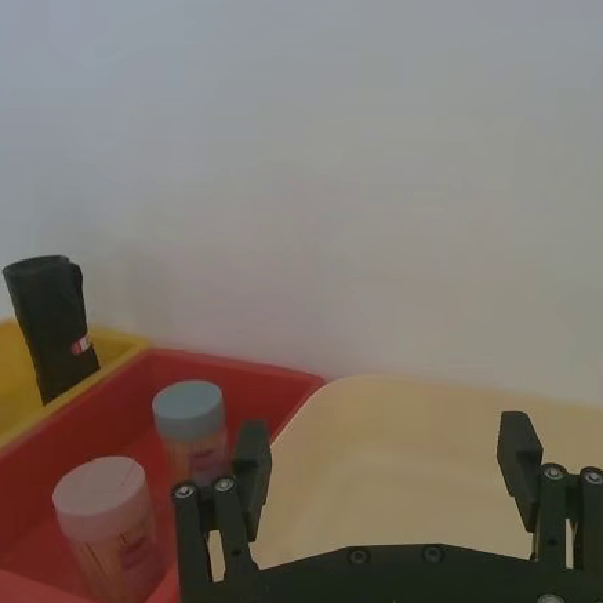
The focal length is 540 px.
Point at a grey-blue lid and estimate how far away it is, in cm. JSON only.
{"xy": [186, 407], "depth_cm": 38.2}
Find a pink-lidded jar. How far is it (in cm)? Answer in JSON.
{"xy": [104, 509], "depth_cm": 29.4}
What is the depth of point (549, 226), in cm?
35.7
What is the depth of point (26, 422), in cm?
38.4
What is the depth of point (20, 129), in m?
0.473
